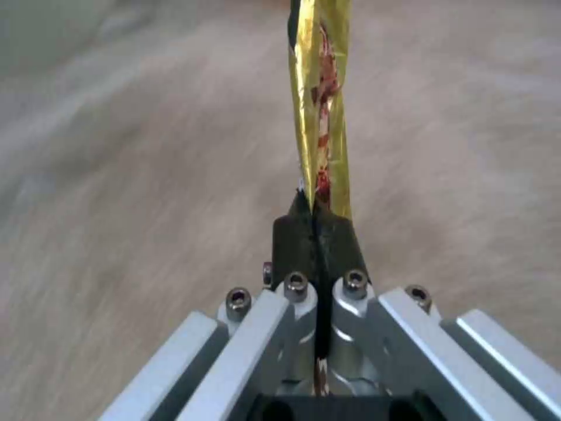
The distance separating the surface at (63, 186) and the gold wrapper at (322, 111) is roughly 13.1 in.
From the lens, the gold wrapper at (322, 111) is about 5.4 in away.
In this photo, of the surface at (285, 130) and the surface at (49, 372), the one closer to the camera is the surface at (49, 372).
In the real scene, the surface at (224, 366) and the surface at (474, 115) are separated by 16.7 in, point to point.
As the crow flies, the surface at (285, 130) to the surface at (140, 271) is 8.3 in.
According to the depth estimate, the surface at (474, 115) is 14.7 in from the camera.
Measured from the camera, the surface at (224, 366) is 2.5 in away.
